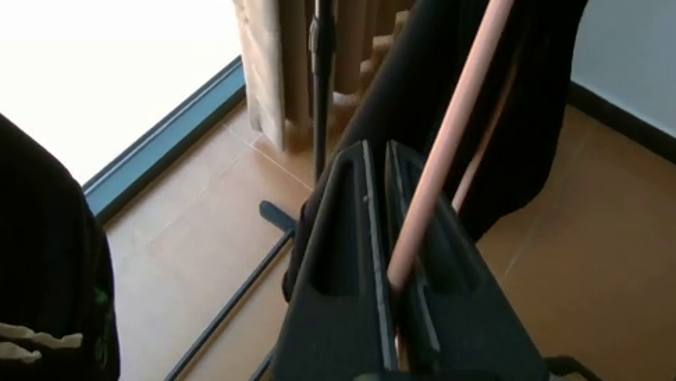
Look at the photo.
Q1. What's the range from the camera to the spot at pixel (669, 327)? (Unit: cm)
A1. 115.1 cm

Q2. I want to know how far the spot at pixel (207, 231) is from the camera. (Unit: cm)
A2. 123.4 cm

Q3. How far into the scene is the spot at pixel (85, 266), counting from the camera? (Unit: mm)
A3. 454 mm

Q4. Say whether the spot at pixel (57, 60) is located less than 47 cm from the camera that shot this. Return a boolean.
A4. False

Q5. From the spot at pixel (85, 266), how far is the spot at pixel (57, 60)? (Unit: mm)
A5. 874 mm

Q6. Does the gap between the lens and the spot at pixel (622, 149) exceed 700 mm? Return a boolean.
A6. True

